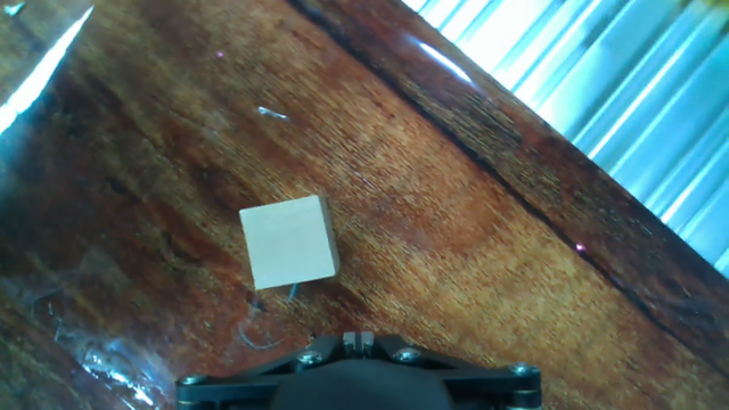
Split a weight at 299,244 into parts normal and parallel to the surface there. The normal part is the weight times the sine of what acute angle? 89 deg
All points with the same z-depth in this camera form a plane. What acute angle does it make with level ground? 0 deg
